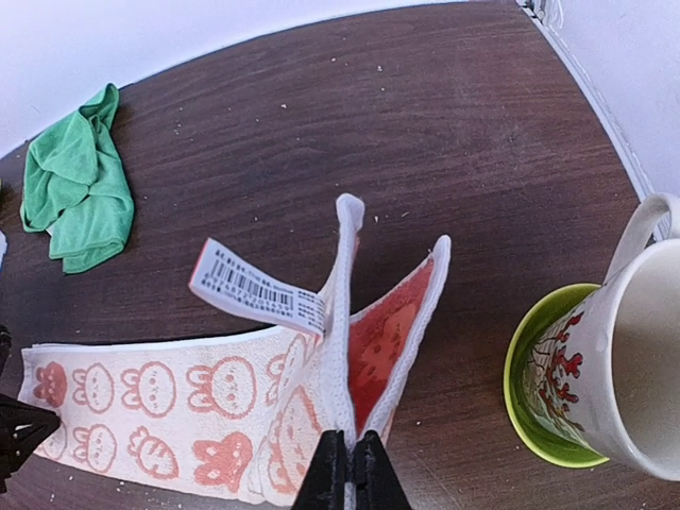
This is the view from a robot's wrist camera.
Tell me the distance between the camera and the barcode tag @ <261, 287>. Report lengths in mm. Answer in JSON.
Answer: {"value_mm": 111}
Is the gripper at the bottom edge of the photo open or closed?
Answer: Closed, pinching something.
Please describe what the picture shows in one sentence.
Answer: A black gripper pinches a white and pinkish-red towel with rabbit-like patterns and a barcode tag on a dark wooden surface, with a green cloth at the upper left, a white mug on a green coaster-like base at the right, and another black gripper-like device at the left edge.
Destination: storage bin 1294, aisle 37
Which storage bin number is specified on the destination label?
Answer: The specified storage bin is number 1294.
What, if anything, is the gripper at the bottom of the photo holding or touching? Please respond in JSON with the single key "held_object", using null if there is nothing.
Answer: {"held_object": "white and pinkish-red patterned towel"}
